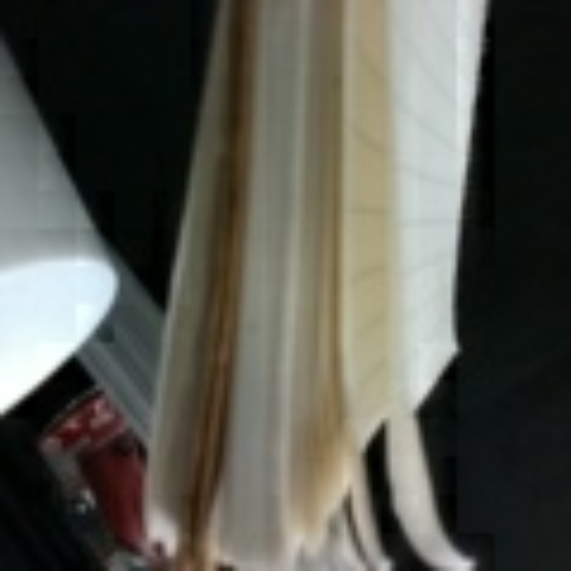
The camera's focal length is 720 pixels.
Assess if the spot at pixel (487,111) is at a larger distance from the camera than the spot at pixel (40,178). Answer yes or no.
yes
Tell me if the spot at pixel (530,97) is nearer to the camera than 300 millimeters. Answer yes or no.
no
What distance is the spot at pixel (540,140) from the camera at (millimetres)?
about 458 millimeters
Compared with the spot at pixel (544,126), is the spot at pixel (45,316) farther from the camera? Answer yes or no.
no
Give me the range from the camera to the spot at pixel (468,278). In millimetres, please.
about 509 millimeters
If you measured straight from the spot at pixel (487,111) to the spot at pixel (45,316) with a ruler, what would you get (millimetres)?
about 357 millimeters
